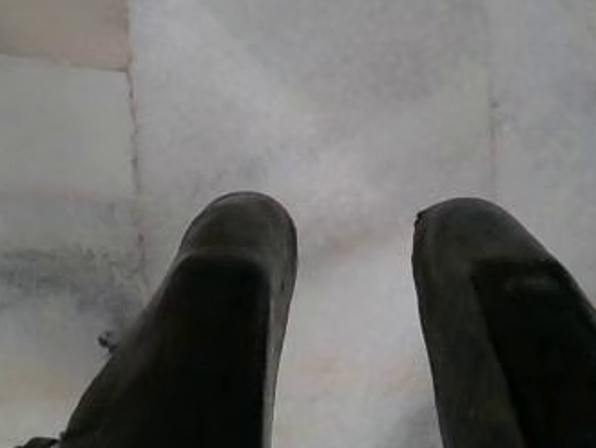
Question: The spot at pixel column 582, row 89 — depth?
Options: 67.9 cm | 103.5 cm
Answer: 67.9 cm

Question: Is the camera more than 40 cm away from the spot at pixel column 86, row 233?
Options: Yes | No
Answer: Yes

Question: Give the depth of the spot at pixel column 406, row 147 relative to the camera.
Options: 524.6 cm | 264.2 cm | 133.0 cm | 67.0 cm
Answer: 67.0 cm

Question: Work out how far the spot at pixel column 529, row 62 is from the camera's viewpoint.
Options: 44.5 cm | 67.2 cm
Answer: 67.2 cm

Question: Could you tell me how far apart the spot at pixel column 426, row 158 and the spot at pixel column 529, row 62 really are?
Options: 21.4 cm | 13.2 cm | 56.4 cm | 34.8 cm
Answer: 13.2 cm

